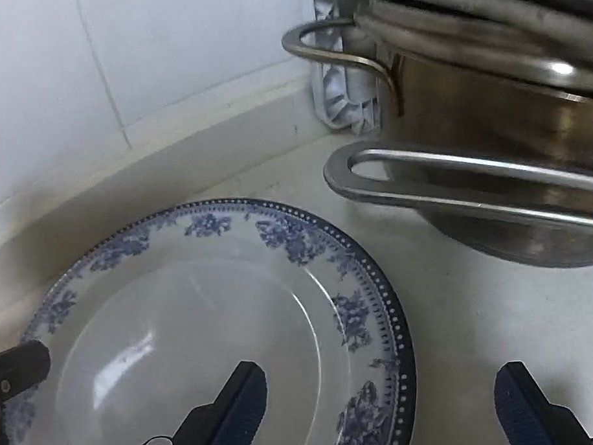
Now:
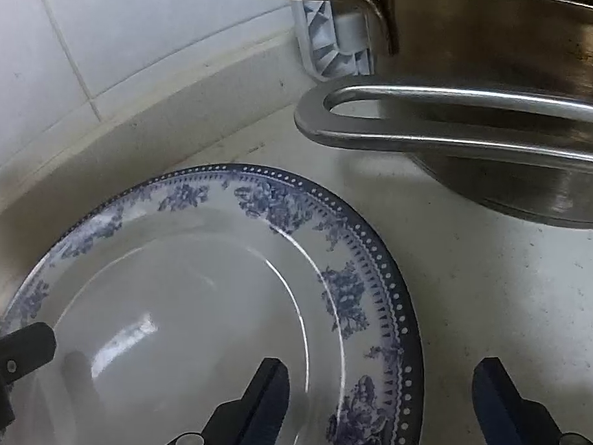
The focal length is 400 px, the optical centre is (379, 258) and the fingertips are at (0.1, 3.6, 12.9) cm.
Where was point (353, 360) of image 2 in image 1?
[359, 368]
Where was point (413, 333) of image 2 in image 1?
[408, 348]
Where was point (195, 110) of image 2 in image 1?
[217, 146]
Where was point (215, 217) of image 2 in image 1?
[238, 245]
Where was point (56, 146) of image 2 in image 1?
[88, 168]
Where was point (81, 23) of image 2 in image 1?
[119, 55]
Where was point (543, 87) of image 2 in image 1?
[525, 154]
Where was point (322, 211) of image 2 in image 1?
[333, 246]
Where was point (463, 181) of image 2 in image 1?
[452, 225]
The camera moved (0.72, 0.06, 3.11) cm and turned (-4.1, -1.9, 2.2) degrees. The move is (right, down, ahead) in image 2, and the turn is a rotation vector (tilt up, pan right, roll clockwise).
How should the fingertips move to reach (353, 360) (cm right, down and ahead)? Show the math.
Same point in image 1: (359, 368)
Lens distortion: small
Without the rotation = (359, 368) rotated by (4.1, 1.9, -2.2) degrees = (376, 338)
Shift in x = 376 - 353 = 23 px
Pixels from centre = 376 - 379 = -3 px
Depth = (focal length * move right - pixels from centre * move ahead) / shift = (400 * 0.72 - (-3) * 3.11) / 23 = (288 - (-9.33)) / 23 = 297.33 / 23 = 12.9 cm
Right of the camera = (x - centre x) * depth / focal length = (353 - 379) * 12.9 / 400 = -0.8 cm
Down from the camera = (y - centre y) * depth / focal length = (360 - 258) * 12.9 / 400 = 3.3 cm
Offset = (right, down, depth) - fingertips = (-0.8, 3.3, 12.9) - (0.1, 3.6, 12.9) = (-0.9, -0.3, 0.0) cm
Between the fingers? yes
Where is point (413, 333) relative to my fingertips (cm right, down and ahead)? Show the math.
Same point in image 1: (408, 348)
Lens distortion: too large to triangulate
Depth ~ 11.9 cm
Right of the camera = (x - centre x) * depth / focal length = (413 - 379) * 11.9 / 400 = 1.0 cm
Down from the camera = (y - centre y) * depth / focal length = (333 - 258) * 11.9 / 400 = 2.2 cm
Offset = (right, down, depth) - fingertips = (1.0, 2.2, 11.9) - (0.1, 3.6, 12.9) = (0.9, -1.4, -1.0) cm
Between the fingers? maybe
